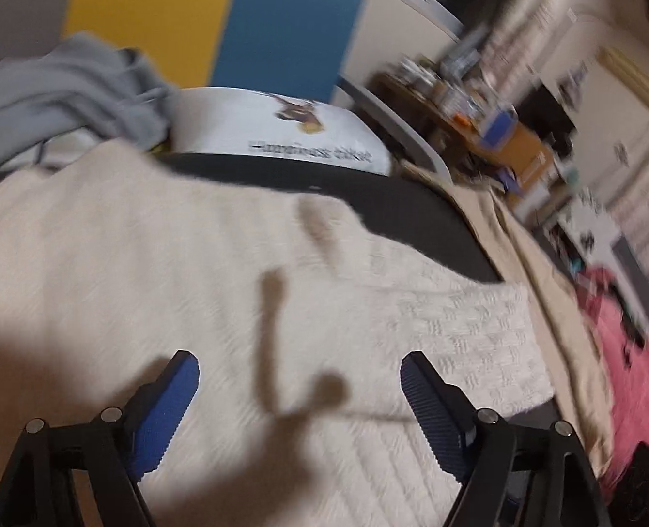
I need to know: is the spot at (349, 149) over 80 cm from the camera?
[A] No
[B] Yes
A
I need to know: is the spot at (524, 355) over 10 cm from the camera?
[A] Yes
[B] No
A
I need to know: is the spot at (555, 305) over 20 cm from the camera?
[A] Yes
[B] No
A
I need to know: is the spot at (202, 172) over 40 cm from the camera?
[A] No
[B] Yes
A
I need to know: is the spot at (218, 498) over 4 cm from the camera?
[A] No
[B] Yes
B
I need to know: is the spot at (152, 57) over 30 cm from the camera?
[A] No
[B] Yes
B
